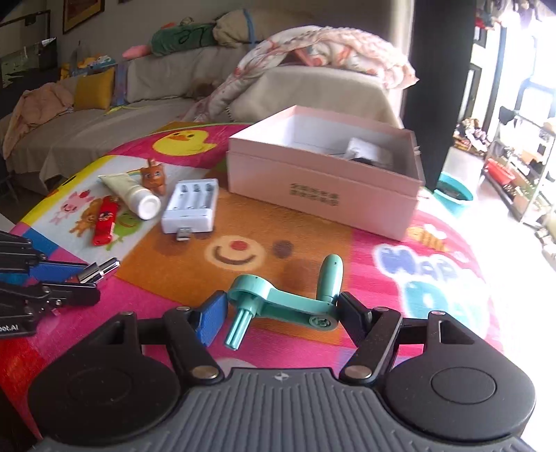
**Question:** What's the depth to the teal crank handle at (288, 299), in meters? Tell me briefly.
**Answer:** The z-distance from the camera to the teal crank handle at (288, 299) is 0.124 m.

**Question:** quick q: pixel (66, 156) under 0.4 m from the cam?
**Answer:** no

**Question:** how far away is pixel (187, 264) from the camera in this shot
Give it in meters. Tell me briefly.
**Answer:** Measured from the camera, pixel (187, 264) is 0.209 m away.

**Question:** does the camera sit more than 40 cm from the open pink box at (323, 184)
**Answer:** no

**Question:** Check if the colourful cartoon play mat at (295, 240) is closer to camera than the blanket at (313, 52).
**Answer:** yes

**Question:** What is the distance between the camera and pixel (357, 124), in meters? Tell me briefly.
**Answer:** Pixel (357, 124) appears at a camera distance of 0.374 m.

